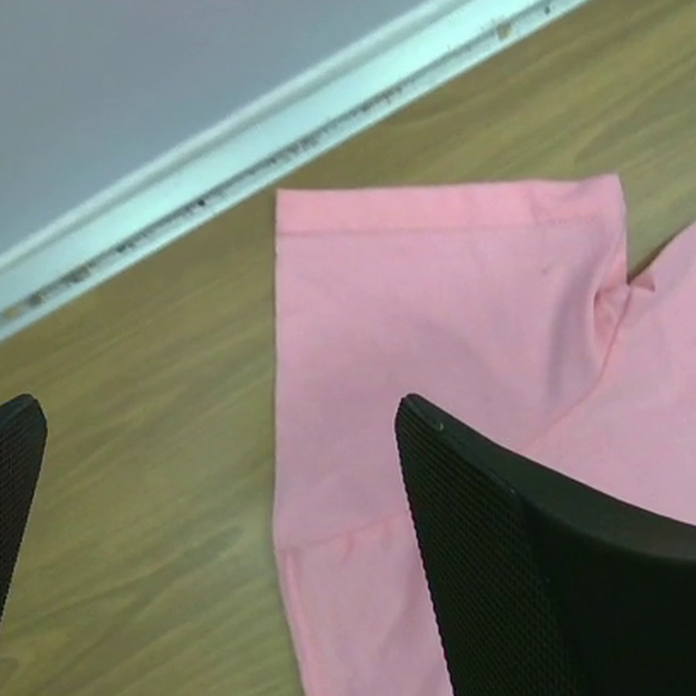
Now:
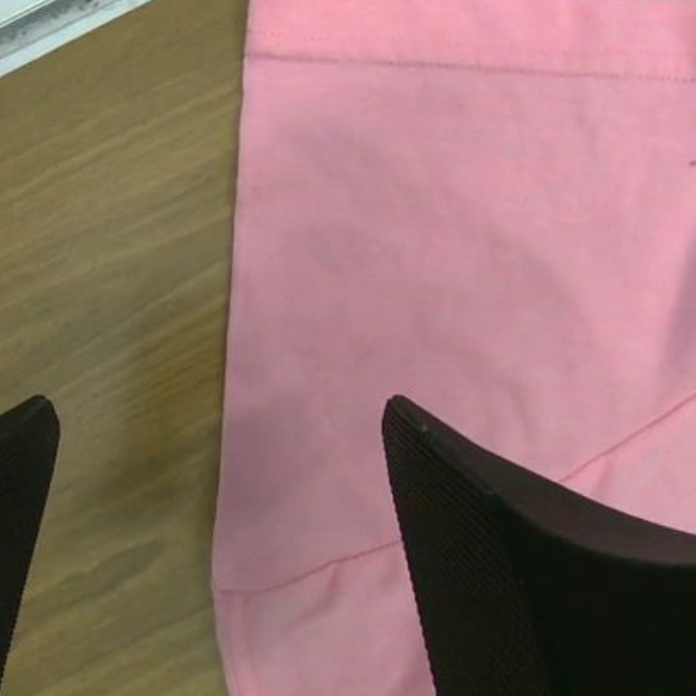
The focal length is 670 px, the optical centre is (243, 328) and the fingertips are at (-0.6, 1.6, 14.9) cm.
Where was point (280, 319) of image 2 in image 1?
[306, 380]
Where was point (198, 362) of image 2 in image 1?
[259, 410]
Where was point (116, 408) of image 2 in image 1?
[212, 441]
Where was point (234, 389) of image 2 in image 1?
[281, 423]
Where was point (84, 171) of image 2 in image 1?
[188, 306]
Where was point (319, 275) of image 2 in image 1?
[327, 353]
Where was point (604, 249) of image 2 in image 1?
[497, 327]
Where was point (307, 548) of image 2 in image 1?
[332, 521]
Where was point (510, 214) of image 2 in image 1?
[437, 310]
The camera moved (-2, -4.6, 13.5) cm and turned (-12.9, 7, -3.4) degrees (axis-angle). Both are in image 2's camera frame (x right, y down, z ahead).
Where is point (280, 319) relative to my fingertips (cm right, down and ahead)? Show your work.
In image 1: (306, 380)
Lens distortion: small
Corrected for the turn = (306, 380) rotated by (12.9, -7, 3.4) degrees = (225, 230)
Disparity in y = 230 - 319 = -89 px
Pixels from centre = 230 - 328 = -98 px
Depth = (focal length * move down - pixels from centre * move ahead) / disparity = (670 * (-4.6) - (-98) * 13.5) / (-89) = (-3082 - (-1323)) / (-89) = -1759 / (-89) = 19.8 cm
Right of the camera = (x - centre x) * depth / focal length = (280 - 243) * 19.8 / 670 = 1.1 cm
Down from the camera = (y - centre y) * depth / focal length = (319 - 328) * 19.8 / 670 = -0.3 cm
Offset = (right, down, depth) - fingertips = (1.1, -0.3, 19.8) - (-0.6, 1.6, 14.9) = (1.7, -1.9, 4.9) cm
Would closing now pinch that exact spot? no
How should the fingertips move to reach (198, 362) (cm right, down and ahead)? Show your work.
In image 1: (259, 410)
Lens distortion: small
Corrected for the turn = (259, 410) rotated by (12.9, -7, 3.4) degrees = (176, 257)
Disparity in y = 257 - 362 = -105 px
Pixels from centre = 257 - 328 = -71 px
Depth = (focal length * move down - pixels from centre * move ahead) / disparity = (670 * (-4.6) - (-71) * 13.5) / (-105) = (-3082 - (-958.5)) / (-105) = -2123.5 / (-105) = 20.2 cm
Right of the camera = (x - centre x) * depth / focal length = (198 - 243) * 20.2 / 670 = -1.4 cm
Down from the camera = (y - centre y) * depth / focal length = (362 - 328) * 20.2 / 670 = 1.0 cm
Offset = (right, down, depth) - fingertips = (-1.4, 1.0, 20.2) - (-0.6, 1.6, 14.9) = (-0.8, -0.6, 5.3) cm
Would closing now pinch that exact spot? no
